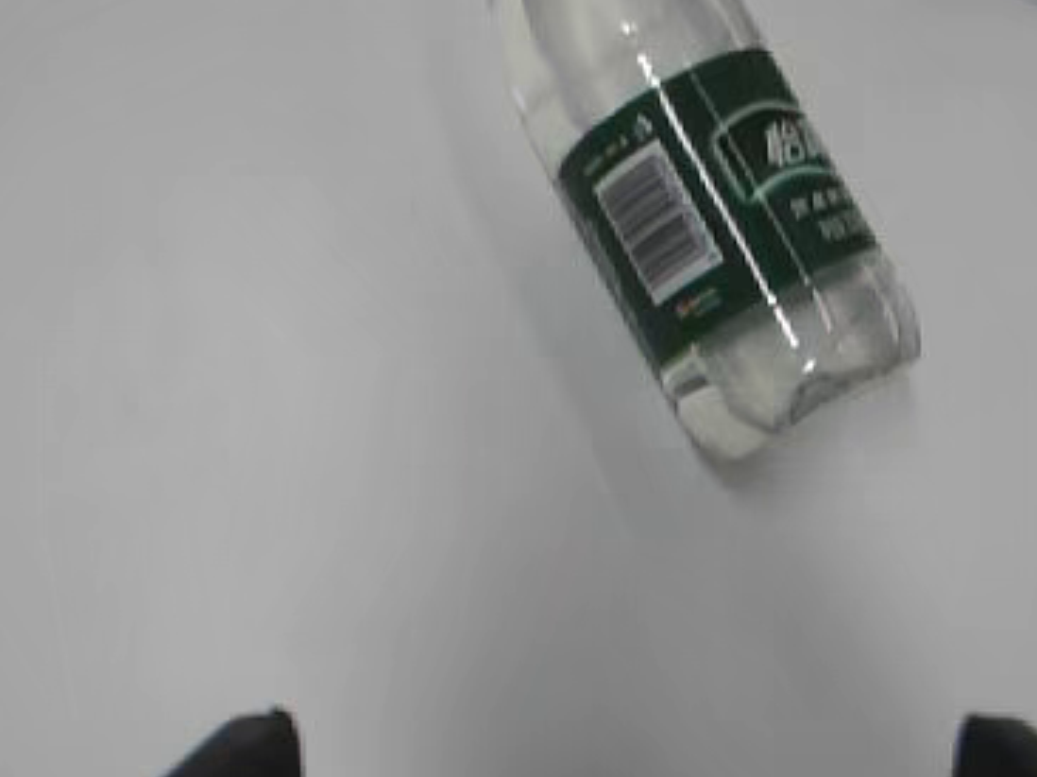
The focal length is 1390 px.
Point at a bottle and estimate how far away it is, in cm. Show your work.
Pixel: (752, 282)
Edges: (544, 160), (760, 43)
Apparent size = √((760 - 544)² + (160 - 43)²) = 246 px
Real size ≈ 5.6 cm
Depth = focal length × real size / apparent size = 1390 × 5.6 / 246 = 31.6 cm
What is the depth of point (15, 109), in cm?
34.8
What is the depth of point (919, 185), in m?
0.36
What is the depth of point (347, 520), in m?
0.34
